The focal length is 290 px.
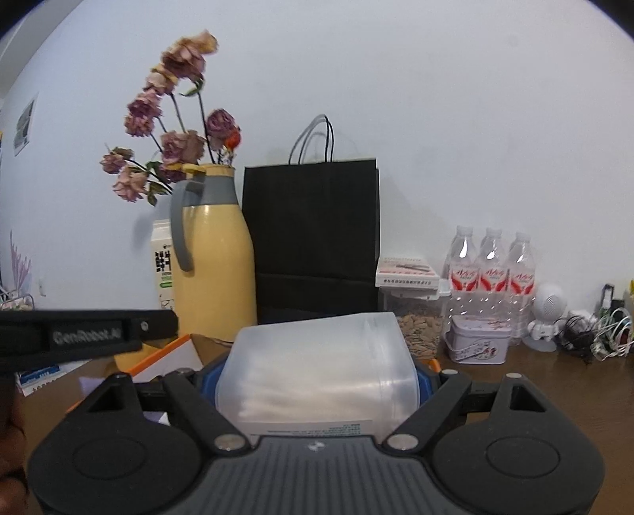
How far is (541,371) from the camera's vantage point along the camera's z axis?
386mm

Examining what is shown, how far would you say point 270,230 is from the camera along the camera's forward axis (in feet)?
1.725

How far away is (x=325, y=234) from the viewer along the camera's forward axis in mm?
492

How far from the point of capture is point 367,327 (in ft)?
0.412

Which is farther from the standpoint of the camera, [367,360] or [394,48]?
[394,48]

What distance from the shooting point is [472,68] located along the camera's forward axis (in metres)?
0.433

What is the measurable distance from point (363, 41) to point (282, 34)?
20.1 cm

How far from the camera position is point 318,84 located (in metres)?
0.531

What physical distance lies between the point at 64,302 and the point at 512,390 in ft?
4.909

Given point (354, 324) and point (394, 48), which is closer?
point (354, 324)

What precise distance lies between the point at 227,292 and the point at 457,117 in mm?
547

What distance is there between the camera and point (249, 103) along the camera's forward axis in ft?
1.894

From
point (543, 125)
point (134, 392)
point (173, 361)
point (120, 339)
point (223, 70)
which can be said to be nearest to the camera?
point (134, 392)

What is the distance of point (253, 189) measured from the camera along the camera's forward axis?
1.703ft

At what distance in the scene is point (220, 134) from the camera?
425 mm

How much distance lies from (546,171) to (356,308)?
50.0cm

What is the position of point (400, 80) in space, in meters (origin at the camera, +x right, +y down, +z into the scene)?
(0.173, -0.427, 0.486)

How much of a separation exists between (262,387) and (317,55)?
0.691m

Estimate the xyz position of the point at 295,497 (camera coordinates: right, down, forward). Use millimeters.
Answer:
(-4, 35, 40)

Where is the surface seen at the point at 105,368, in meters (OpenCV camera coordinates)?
(-0.363, 0.140, 0.394)

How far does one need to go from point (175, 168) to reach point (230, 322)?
28.0 centimetres

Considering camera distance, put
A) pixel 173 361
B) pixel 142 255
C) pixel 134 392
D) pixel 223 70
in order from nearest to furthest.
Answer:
pixel 134 392 < pixel 173 361 < pixel 223 70 < pixel 142 255

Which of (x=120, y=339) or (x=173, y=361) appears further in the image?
(x=173, y=361)
